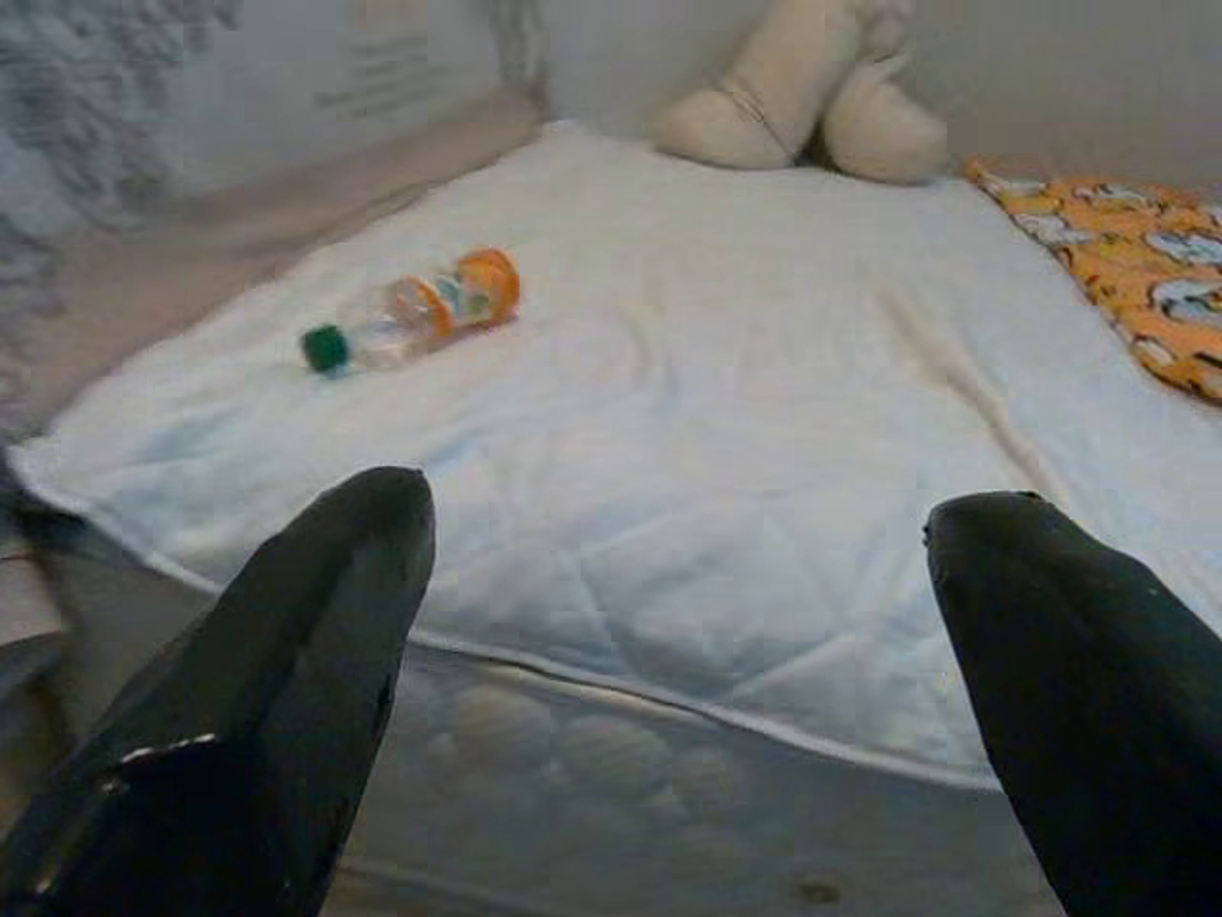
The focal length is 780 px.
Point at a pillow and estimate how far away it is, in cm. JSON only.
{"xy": [1138, 247], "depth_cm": 100.3}
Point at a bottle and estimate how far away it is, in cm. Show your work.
Location: (401, 319)
Edges: (399, 281), (424, 351)
Apparent size = sqrt((424 - 399)**2 + (351 - 281)**2) = 74 px
Real size ~ 5.5 cm
Depth = focal length * real size / apparent size = 780 * 5.5 / 74 = 58.0 cm
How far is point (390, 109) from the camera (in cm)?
93.3
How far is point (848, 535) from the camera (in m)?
0.46
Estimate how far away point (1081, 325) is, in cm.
76.1
